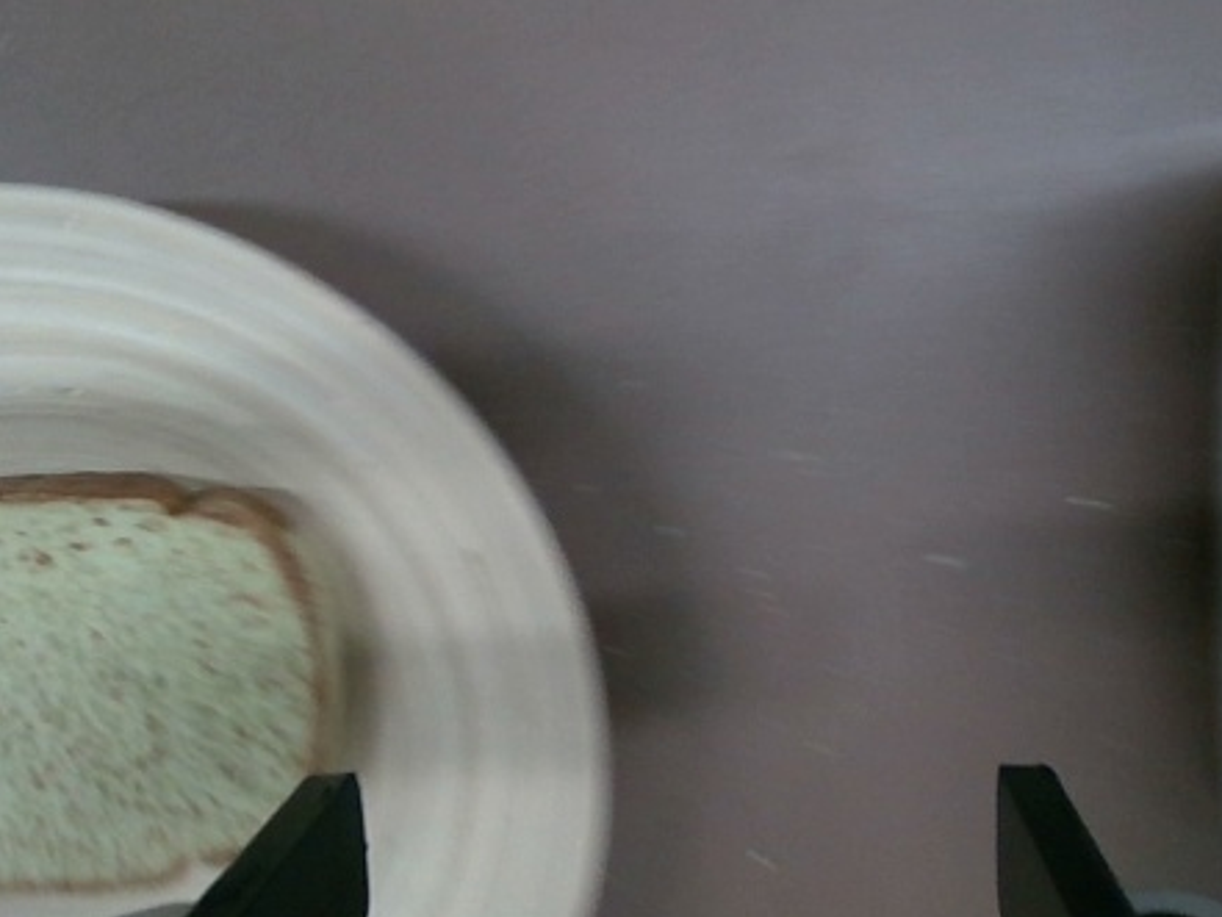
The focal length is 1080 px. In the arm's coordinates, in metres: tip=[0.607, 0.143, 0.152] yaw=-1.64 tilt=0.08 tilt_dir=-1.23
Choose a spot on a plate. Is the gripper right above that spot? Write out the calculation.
Plate: pixel (45, 331)
Going straight down, the gripper lands at: (671, 555)
Gap right in the picture ≈ -0.159 m
Gap up in the picture ≈ 0.069 m
Picture right, in the arm's axes = (cos(yaw), sin(yaw)) = (cos(-1.64), sin(-1.64)) = (-0.069, -0.998)
Picture up, in the arm's axes = (-sin(yaw), cos(yaw)) = (0.998, -0.069)
Move = gap right × picture right + gap up × picture up = -0.159 × (-0.069, -0.998) + 0.069 × (0.998, -0.069) = (0.080, 0.154) m
New position = tip + move = (0.607, 0.143) + (0.080, 0.154) = (0.687, 0.297) m
Distance to move = √(0.080² + 0.154²) = 0.174 m
Lined up (within 0.02 m)? 0.174 ≥ 0.02, so no
